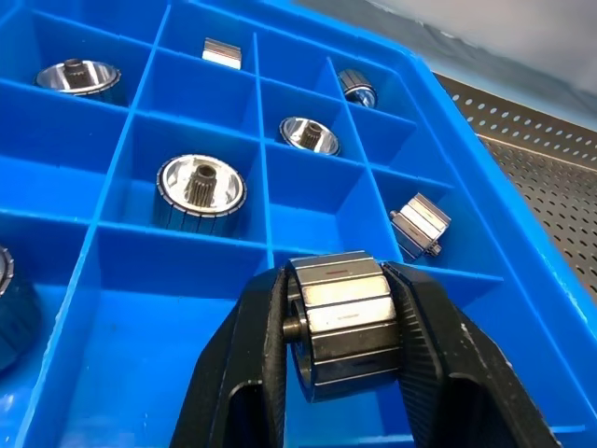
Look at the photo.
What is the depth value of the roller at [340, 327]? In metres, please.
~0.078 metres
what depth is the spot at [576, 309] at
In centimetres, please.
~12.7 centimetres
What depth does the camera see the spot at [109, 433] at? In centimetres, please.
~10.3 centimetres
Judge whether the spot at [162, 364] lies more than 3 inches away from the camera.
yes
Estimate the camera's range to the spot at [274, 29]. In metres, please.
~0.224 metres
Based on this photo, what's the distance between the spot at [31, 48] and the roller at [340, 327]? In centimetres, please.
~17.7 centimetres
